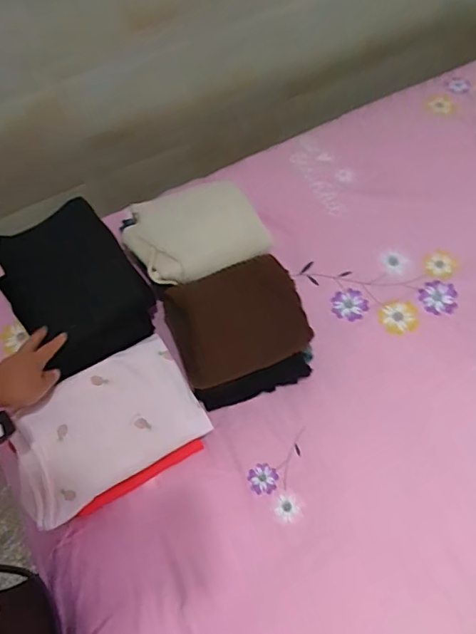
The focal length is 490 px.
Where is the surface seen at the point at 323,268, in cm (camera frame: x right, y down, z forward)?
(15.5, -8.7, 87.9)

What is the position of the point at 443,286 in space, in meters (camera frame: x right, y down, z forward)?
(0.368, -0.054, 0.872)

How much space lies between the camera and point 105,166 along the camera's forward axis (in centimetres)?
112.5

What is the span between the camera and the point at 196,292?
75.8cm

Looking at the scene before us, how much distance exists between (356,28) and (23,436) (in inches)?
42.47

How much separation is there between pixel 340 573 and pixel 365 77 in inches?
45.95

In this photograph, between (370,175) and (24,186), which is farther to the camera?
(24,186)

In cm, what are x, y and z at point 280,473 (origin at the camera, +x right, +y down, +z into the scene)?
(6.5, 24.0, 74.8)

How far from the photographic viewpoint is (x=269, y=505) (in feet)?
2.39

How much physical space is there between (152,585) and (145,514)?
0.09m

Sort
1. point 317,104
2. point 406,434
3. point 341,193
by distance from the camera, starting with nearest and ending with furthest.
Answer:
point 406,434 → point 341,193 → point 317,104

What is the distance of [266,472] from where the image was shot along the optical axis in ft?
2.45

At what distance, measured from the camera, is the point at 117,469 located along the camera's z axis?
68.2cm

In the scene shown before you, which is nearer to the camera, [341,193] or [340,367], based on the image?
[340,367]

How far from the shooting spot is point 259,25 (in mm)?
869

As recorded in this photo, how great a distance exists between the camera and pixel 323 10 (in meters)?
0.97

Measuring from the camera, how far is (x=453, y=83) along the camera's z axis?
3.330 feet

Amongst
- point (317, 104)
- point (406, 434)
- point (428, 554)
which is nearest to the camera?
point (428, 554)

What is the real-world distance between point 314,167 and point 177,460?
592 millimetres

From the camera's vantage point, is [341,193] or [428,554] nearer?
[428,554]

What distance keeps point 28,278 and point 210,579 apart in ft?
1.77

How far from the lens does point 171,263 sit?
30.35 inches

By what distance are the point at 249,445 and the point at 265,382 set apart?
105 mm
